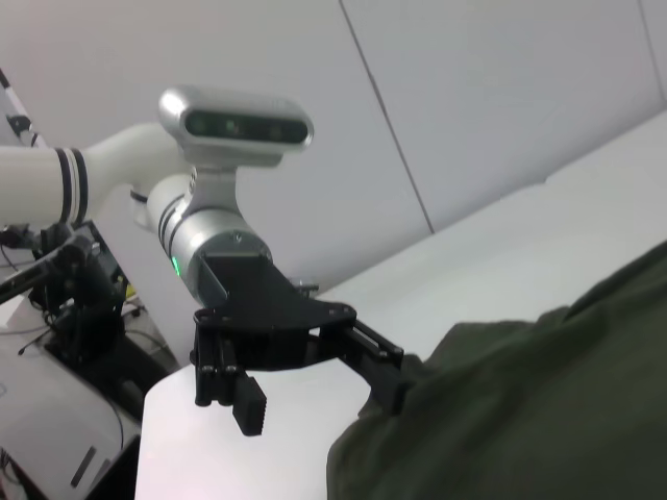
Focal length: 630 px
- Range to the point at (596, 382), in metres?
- That's 0.446 m.
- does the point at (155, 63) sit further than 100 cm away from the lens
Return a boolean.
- false
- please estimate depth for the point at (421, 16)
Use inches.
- Depth: 31.8 in.
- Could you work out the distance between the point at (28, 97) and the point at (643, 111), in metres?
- It comes to 0.810 m.
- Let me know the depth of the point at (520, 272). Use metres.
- About 0.661 m.
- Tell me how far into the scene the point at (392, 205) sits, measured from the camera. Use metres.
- Close to 0.871 m.
